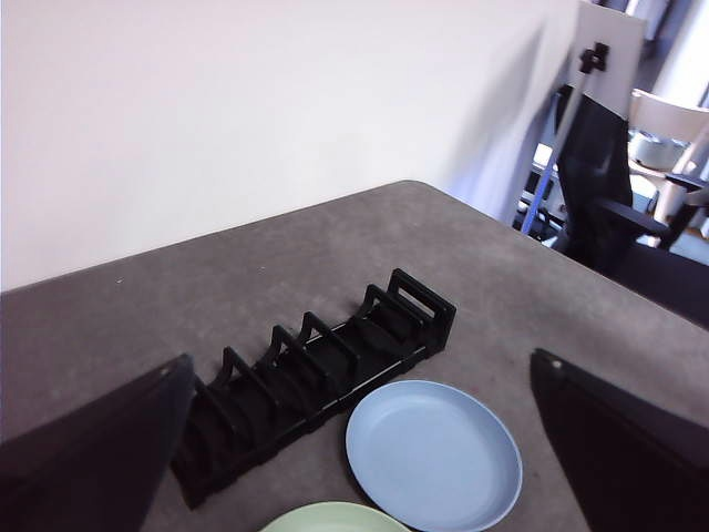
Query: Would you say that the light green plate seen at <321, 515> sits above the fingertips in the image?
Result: no
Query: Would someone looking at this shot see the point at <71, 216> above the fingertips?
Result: yes
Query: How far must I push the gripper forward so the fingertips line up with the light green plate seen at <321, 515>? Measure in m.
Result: approximately 0.261 m
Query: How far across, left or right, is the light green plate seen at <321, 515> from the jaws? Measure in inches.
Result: left: 1.6 in
